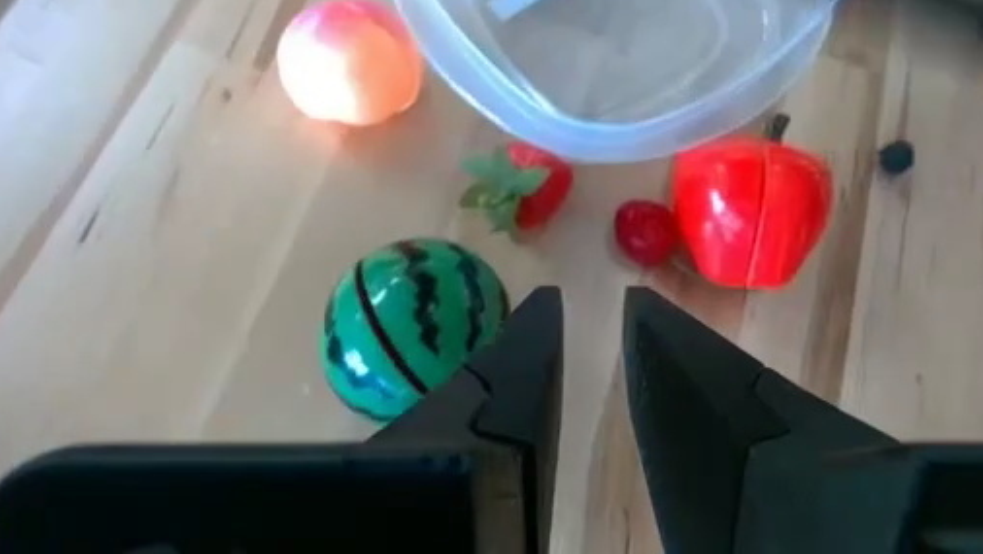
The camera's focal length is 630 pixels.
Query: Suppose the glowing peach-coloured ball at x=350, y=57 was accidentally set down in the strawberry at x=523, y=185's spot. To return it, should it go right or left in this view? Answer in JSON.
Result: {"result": "left"}
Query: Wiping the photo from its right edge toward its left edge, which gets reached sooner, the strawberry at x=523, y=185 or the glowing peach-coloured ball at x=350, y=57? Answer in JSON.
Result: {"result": "the strawberry"}
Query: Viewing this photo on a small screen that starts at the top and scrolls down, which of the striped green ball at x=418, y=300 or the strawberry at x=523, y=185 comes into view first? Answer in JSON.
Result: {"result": "the strawberry"}
